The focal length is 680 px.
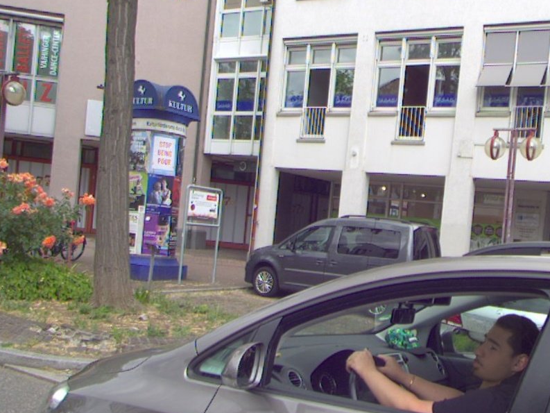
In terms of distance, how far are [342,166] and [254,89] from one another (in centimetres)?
767

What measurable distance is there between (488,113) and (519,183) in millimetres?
1978

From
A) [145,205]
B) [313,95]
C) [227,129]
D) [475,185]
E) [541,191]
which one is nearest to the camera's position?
[145,205]

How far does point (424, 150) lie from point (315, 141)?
3.57 metres

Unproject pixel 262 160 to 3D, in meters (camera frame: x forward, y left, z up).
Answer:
(21.65, 0.33, 1.37)

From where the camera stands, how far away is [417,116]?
22556 millimetres

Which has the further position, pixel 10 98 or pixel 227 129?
pixel 227 129

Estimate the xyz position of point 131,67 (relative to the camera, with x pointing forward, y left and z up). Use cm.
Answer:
(924, 181, 171)

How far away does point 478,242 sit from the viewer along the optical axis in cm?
2009

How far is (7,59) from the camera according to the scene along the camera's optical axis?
24736 mm

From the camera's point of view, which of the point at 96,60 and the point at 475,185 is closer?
the point at 475,185

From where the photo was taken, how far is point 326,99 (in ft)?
78.8

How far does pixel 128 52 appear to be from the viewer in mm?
9196

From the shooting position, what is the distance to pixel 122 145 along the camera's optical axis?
359 inches

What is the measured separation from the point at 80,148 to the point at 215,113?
15.6ft

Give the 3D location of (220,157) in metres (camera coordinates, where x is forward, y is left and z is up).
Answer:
(25.63, 1.92, 1.70)

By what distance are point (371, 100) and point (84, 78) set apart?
10541 millimetres

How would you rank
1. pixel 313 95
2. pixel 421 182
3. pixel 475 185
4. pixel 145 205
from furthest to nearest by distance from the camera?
pixel 313 95
pixel 421 182
pixel 475 185
pixel 145 205

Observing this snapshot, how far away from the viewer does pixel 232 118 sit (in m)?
24.1

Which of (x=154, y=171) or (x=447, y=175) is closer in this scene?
(x=154, y=171)

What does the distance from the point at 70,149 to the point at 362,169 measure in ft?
35.3

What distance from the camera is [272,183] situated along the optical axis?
2150 centimetres

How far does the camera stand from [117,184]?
358 inches
